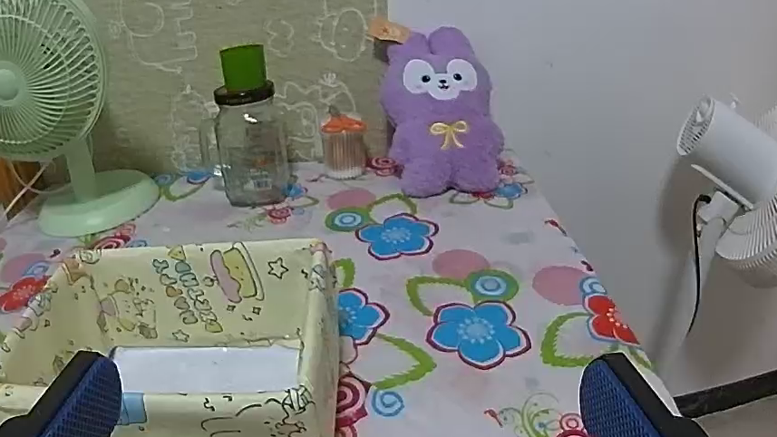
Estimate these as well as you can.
Edge to edge, how wide is the purple plush rabbit @ column 436, row 86? (in mm)
Answer: 118 mm
The green fan @ column 24, row 70 vs the purple plush rabbit @ column 436, row 86, which is nearer the lens?
Answer: the green fan
